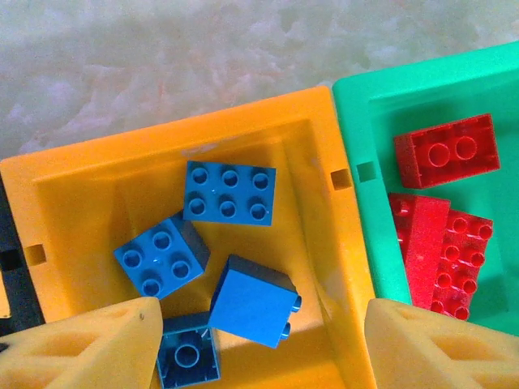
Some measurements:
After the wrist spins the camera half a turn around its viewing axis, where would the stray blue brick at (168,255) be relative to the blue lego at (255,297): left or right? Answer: right
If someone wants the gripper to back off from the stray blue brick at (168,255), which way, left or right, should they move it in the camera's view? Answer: right
